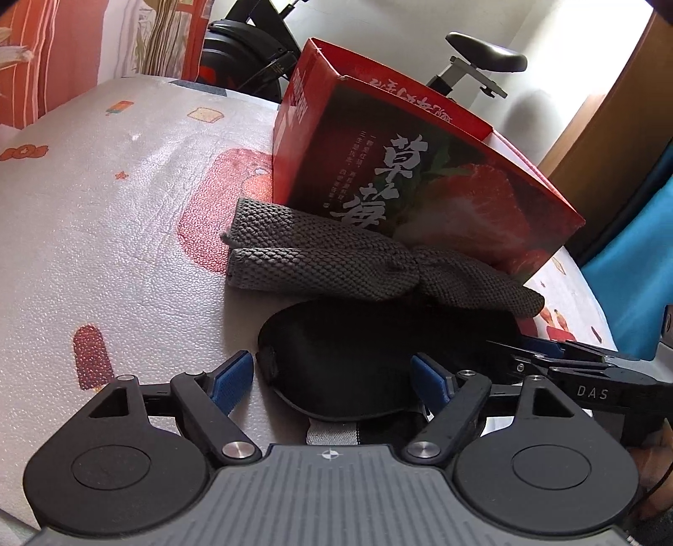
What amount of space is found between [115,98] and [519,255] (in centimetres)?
53.0

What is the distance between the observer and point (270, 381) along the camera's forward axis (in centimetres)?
15.5

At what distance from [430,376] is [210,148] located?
0.293m

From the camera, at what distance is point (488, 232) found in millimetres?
258

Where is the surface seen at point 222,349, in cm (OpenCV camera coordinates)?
(-6.0, 3.7, 16.6)

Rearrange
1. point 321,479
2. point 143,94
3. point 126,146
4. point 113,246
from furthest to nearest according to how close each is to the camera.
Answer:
point 143,94 > point 126,146 > point 113,246 > point 321,479

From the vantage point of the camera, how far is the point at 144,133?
0.262 metres

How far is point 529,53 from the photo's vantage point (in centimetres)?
68.7

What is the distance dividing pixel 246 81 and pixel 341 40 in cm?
43.0

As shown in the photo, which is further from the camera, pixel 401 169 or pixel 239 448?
pixel 401 169

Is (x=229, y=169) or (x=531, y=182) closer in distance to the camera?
(x=531, y=182)

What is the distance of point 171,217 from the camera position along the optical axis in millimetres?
209

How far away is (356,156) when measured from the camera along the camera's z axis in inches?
7.52

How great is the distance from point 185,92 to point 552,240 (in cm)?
51.9

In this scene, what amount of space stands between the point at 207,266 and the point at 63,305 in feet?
0.328

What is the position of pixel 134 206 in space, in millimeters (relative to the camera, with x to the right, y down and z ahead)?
(-149, -58, 200)

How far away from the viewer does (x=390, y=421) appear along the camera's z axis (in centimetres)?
15.3

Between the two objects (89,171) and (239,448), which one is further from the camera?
(89,171)

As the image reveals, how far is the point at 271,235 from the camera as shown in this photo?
0.185 metres

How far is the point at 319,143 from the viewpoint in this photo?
0.181 m

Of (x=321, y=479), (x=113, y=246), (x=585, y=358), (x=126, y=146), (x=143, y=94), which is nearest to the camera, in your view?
(x=321, y=479)

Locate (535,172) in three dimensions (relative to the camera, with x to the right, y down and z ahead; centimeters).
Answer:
(26.9, -14.6, 33.1)

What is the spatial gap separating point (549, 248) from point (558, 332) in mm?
132
